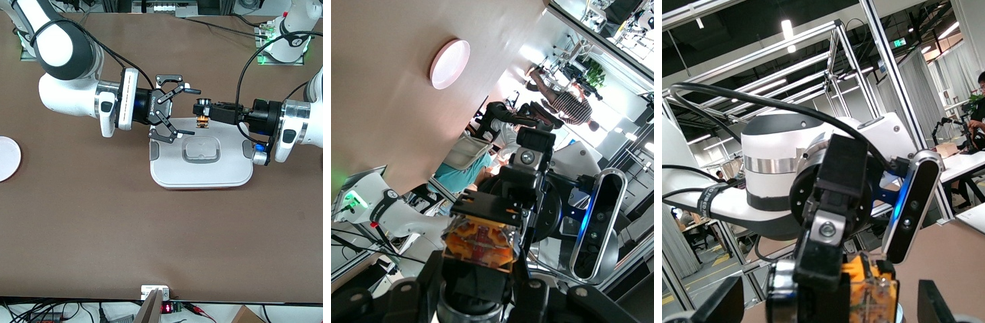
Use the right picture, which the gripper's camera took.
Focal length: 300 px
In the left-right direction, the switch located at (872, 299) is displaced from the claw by 2.4 centimeters right.
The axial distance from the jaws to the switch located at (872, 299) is 2.9 centimeters.
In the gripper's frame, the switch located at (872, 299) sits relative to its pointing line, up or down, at 2.4 centimeters down.
